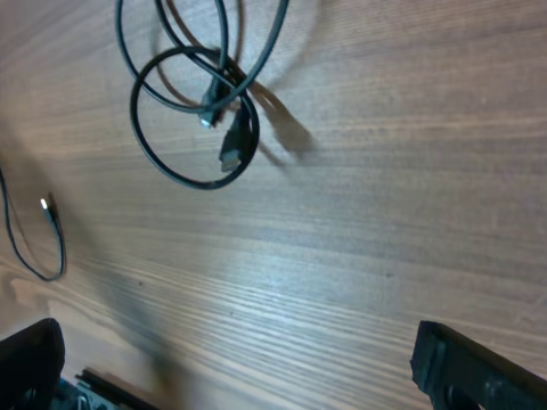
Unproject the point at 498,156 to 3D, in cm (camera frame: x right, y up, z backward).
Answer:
(12.2, 2.6, -21.0)

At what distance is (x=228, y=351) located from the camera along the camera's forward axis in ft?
1.24

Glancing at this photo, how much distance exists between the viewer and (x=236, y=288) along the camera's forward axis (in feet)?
1.13

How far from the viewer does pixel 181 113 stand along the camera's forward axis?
315 millimetres

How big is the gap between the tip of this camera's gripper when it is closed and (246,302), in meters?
0.25

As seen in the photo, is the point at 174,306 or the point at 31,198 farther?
the point at 31,198

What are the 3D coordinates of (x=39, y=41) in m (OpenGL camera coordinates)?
(-0.261, 0.182, -0.389)

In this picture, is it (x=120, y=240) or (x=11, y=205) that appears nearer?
(x=120, y=240)

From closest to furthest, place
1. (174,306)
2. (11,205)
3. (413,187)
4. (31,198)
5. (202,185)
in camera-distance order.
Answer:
(413,187) < (202,185) < (174,306) < (31,198) < (11,205)

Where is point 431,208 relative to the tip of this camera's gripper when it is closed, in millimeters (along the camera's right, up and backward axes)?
(104, 32, -141)

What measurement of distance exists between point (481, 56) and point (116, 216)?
365mm

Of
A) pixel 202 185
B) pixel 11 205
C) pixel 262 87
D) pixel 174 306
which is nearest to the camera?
pixel 262 87

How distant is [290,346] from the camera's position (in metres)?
0.33

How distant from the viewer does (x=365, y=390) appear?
0.30m

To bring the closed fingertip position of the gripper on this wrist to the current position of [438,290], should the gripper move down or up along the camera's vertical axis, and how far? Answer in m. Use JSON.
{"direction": "down", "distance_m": 0.021}

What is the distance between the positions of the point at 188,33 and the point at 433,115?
7.57 inches

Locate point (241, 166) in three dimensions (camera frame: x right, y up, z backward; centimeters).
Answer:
(-2.4, 2.7, -26.4)

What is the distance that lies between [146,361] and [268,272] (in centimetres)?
26.5

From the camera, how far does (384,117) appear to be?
23.3cm

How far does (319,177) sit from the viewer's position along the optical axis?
26.7cm

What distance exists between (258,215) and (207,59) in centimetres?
13.0

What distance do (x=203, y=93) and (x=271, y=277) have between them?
16.3 centimetres

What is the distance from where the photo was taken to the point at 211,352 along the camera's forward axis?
392mm

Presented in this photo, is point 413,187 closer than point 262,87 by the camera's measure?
Yes

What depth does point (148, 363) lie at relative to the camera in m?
0.47

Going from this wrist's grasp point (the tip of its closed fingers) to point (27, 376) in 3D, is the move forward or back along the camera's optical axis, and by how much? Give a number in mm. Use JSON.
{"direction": "back", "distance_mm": 20}

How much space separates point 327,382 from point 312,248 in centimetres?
12.4
